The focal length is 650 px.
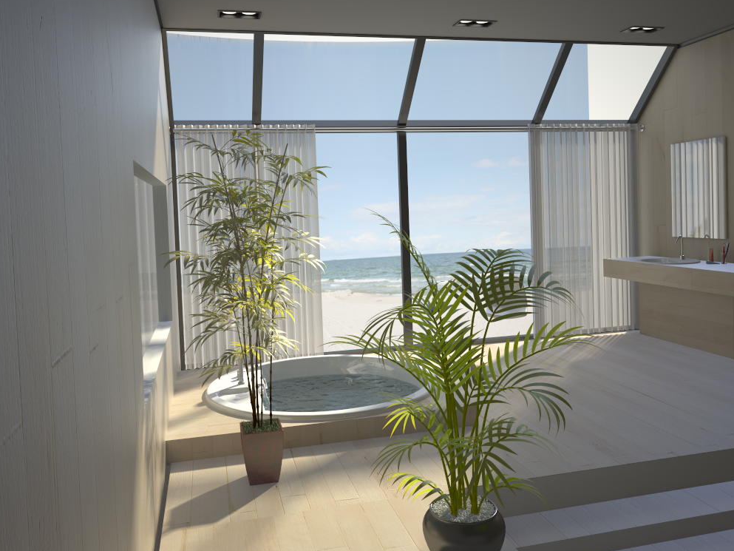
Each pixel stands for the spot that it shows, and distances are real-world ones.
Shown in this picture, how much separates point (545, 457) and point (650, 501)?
1.76 feet

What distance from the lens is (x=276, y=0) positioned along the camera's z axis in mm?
4274

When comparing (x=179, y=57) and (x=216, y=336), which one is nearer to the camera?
(x=216, y=336)

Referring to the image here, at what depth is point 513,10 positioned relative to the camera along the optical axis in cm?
468

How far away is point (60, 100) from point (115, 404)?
906 millimetres

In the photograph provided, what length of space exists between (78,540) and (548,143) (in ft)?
19.1

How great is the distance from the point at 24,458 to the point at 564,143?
19.9 ft

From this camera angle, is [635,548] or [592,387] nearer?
[635,548]

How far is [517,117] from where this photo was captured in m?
16.2

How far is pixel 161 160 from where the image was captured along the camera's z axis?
13.9 ft

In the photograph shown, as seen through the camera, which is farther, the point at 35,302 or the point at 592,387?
the point at 592,387

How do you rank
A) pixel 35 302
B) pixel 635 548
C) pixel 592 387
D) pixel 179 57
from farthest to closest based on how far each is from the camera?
pixel 179 57
pixel 592 387
pixel 635 548
pixel 35 302

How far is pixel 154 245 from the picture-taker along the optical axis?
3.96 metres

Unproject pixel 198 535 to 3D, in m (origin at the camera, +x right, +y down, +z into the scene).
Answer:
(-0.70, 1.08, 2.81)

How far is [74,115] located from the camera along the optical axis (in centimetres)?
138

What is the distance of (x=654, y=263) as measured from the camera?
18.6ft

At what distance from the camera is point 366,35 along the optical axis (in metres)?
5.19

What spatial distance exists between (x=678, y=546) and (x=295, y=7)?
390cm

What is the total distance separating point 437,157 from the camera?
1642cm

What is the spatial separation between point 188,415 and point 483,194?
13398 millimetres

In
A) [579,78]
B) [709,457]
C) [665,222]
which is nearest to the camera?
[709,457]

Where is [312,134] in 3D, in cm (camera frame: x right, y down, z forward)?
(-48, -124, 571)

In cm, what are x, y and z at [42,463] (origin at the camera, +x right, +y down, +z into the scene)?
(-50, 29, 104)
